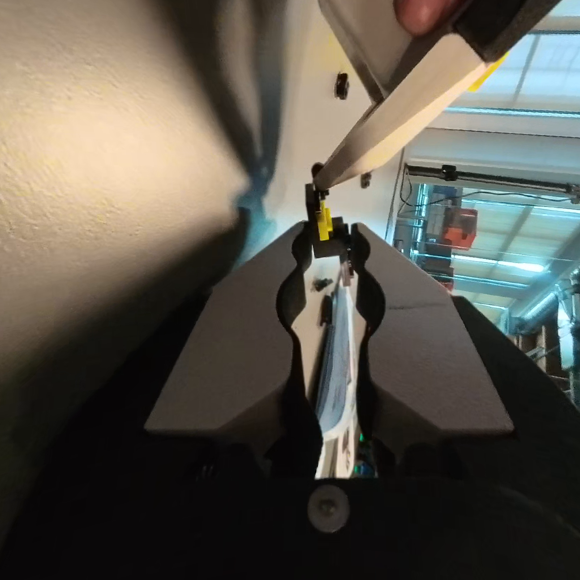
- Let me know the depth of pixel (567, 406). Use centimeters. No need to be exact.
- 6 centimeters.
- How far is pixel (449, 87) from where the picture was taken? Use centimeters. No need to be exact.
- 9 centimeters.
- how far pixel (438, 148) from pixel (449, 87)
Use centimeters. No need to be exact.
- 366 centimeters.
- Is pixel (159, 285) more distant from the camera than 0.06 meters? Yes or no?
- Yes.
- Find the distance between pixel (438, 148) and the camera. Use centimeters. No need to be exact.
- 320 centimeters.
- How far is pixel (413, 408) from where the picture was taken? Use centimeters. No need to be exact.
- 7 centimeters.
